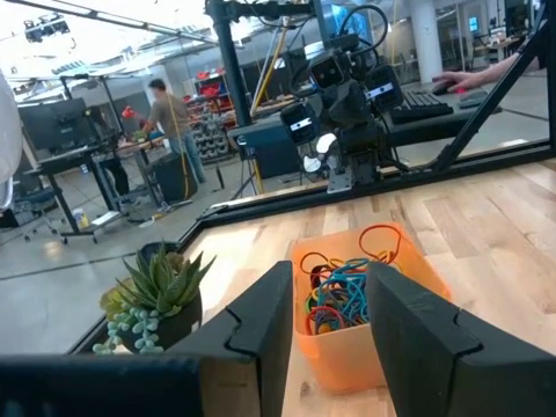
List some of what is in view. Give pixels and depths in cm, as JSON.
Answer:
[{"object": "person", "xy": [168, 116], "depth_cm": 339.8}]

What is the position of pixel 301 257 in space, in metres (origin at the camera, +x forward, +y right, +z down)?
(0.394, 0.025, 0.052)

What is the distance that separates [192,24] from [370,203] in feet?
11.65

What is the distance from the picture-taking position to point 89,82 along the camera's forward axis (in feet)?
11.46

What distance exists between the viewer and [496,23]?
3025mm

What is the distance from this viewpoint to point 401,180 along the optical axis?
0.54 metres

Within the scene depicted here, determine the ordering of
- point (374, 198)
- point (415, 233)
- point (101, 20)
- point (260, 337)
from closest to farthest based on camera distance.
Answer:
point (260, 337) < point (415, 233) < point (374, 198) < point (101, 20)

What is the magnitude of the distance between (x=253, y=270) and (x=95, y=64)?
3.69 m

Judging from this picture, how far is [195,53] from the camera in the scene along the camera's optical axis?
3.58m

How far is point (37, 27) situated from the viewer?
3.23m

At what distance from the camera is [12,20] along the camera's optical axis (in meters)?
3.18

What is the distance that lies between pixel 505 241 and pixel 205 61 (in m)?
3.68

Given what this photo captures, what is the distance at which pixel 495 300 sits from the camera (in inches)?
11.22

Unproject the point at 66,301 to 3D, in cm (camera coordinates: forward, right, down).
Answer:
(223.4, -123.2, 54.6)

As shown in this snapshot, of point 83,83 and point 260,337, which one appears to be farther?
point 83,83

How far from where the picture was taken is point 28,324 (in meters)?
2.13

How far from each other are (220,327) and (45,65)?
405.2cm
